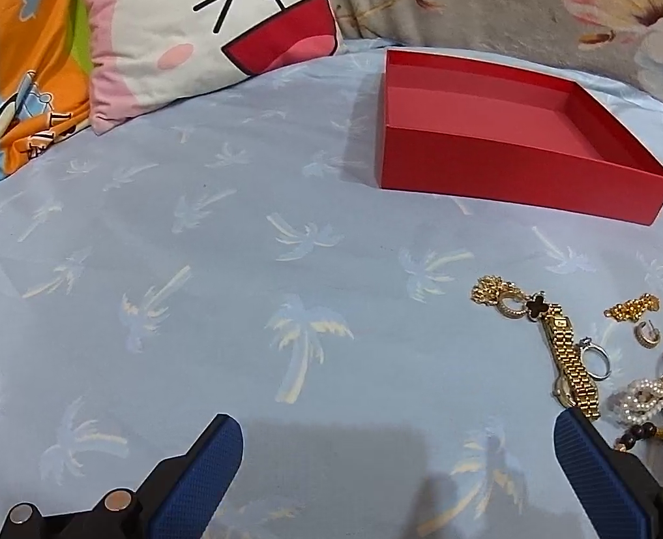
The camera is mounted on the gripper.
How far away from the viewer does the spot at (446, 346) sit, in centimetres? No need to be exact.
18 cm

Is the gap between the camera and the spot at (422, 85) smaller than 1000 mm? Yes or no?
yes

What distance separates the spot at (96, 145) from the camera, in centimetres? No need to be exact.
37 cm

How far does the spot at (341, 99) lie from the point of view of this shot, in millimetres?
413 mm

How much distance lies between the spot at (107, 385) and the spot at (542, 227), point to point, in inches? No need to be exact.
11 in

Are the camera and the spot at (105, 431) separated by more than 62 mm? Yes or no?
yes

